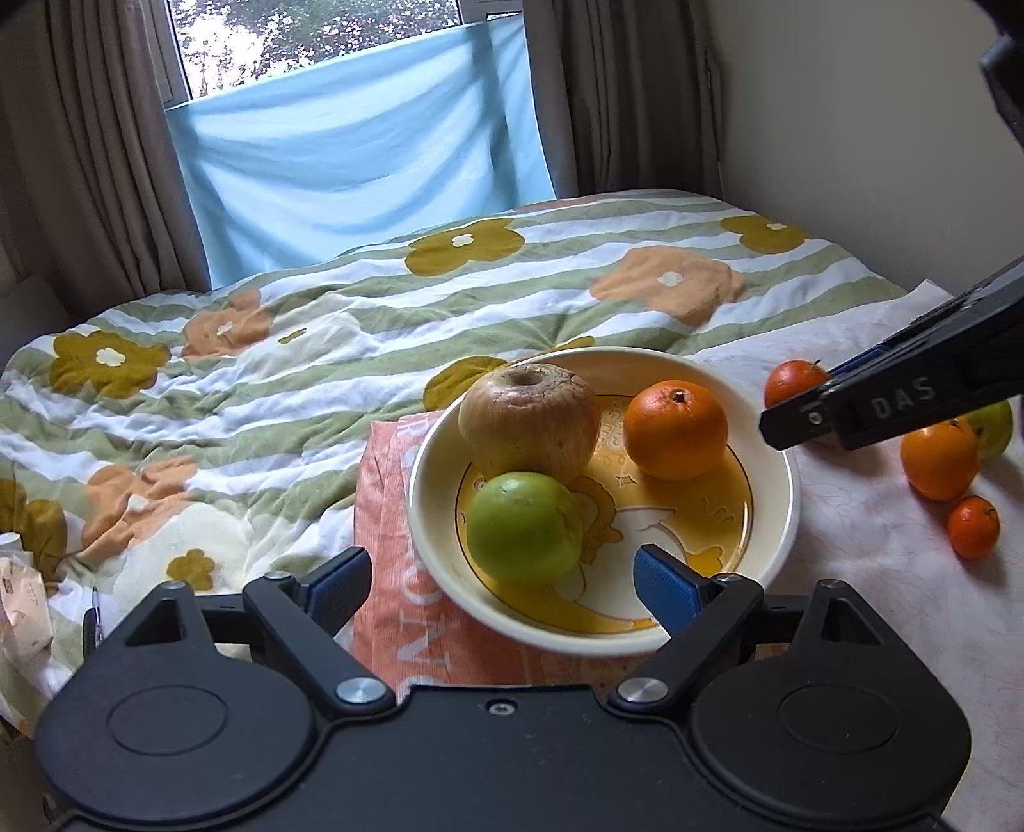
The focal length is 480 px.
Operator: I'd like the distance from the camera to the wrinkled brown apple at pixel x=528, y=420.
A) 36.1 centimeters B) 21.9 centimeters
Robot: B)
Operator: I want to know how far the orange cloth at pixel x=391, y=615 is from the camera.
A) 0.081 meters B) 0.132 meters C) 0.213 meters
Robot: C)
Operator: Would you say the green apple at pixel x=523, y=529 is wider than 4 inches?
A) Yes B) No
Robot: B)
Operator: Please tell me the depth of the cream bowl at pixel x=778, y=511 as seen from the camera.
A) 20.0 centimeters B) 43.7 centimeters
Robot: A)
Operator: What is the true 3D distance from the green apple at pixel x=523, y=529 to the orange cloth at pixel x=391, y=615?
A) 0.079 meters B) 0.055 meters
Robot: A)
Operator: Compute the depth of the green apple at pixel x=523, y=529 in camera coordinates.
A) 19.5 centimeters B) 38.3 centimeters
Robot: A)
